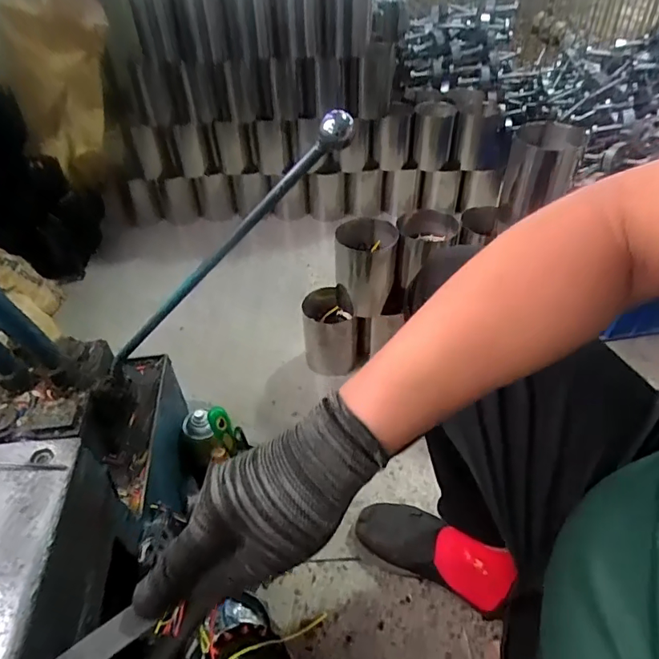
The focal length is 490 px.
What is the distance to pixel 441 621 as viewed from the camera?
72.9 cm

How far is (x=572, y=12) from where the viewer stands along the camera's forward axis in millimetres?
2143

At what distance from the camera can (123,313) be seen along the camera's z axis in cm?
136.4

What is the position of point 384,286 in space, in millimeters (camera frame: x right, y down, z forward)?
(115, -89, 1016)

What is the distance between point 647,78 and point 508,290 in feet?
4.526

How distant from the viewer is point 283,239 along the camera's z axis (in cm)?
168.3

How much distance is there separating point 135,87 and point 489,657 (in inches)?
60.28

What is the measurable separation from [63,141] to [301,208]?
2.852 feet

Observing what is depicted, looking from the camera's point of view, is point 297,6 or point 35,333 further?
point 297,6

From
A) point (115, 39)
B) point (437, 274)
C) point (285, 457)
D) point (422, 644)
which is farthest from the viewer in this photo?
point (115, 39)

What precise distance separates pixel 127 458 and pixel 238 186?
3.449 feet

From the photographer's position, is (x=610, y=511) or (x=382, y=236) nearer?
(x=610, y=511)

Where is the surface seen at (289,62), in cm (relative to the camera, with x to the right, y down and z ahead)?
(-10.6, -70.3, 128.0)

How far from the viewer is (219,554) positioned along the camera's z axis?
29.8 cm

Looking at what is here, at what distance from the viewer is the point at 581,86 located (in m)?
1.516

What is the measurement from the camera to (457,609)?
0.744 meters

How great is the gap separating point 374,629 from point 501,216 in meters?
0.761

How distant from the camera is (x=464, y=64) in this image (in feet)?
5.111

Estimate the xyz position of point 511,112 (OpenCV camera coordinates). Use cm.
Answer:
(61.0, -72.5, 162.9)

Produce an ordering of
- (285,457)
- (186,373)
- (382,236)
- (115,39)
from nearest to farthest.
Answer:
(285,457) → (382,236) → (186,373) → (115,39)

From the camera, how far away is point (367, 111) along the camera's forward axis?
1366 millimetres

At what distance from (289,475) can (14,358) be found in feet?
1.543
